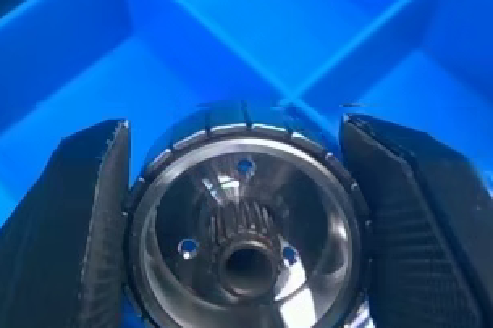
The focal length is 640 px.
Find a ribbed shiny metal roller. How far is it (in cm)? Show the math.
Pixel: (248, 214)
Endpoints: (128, 235), (366, 235)
Size in pixels = 366 − 128 = 238 px
Actual size ≈ 3.1 cm
Distance from the camera = focal length × actual size / size in pixels = 640 × 3.1 / 238 = 8.3 cm
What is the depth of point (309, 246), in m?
0.083
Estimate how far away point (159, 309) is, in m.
0.085
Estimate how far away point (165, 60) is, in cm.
16.3
